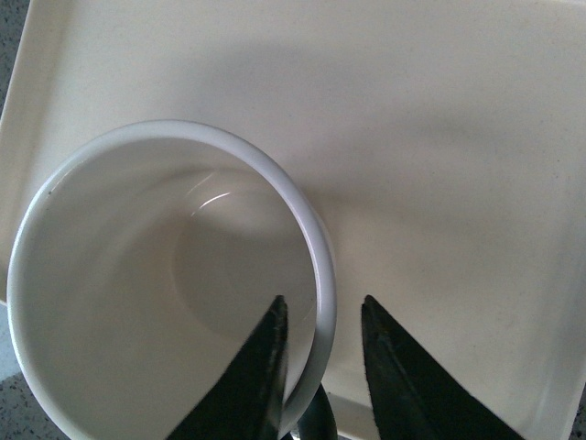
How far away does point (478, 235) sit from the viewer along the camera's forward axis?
0.535ft

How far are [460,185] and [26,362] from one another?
173 millimetres

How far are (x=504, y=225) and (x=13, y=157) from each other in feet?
0.840

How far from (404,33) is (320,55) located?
0.040 meters

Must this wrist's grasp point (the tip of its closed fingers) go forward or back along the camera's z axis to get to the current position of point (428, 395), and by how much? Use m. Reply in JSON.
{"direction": "back", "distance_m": 0.036}

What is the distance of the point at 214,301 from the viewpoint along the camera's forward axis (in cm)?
18.0

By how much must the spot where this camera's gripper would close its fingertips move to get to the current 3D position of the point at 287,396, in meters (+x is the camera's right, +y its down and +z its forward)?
(-0.009, 0.020, -0.010)

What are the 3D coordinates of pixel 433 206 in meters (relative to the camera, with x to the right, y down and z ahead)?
(0.064, -0.008, 0.167)

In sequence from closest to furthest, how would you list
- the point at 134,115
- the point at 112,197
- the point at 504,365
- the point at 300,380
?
the point at 300,380
the point at 112,197
the point at 504,365
the point at 134,115

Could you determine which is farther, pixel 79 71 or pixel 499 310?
pixel 79 71

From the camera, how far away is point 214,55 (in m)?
0.188

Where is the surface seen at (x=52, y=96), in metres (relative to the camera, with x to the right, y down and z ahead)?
(-0.136, -0.072, 0.203)

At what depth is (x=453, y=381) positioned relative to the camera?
0.223 ft

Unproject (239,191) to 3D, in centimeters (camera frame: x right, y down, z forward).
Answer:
(-2.7, -1.7, 18.2)

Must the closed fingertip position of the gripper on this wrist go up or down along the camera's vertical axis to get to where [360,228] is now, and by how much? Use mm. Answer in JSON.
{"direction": "up", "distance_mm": 20}

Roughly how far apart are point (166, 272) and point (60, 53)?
0.141 m

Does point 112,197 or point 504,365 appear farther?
point 504,365

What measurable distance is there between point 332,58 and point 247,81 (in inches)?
1.73

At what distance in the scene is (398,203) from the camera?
169 millimetres

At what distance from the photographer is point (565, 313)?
155mm

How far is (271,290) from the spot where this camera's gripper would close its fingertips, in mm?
79

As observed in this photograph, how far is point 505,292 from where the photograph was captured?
16.0 cm

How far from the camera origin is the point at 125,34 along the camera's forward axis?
0.198 metres

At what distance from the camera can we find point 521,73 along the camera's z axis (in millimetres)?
163

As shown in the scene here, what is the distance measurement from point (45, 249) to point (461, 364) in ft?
0.548

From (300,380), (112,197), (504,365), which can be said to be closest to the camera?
(300,380)

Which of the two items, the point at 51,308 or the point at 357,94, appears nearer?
the point at 51,308
